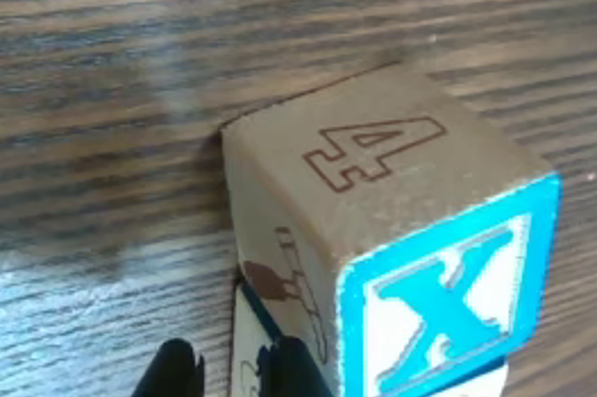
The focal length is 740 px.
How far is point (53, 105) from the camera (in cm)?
8.6
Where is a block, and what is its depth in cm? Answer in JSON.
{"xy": [396, 205], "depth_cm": 8.2}
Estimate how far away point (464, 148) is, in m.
0.089
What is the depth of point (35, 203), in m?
0.092
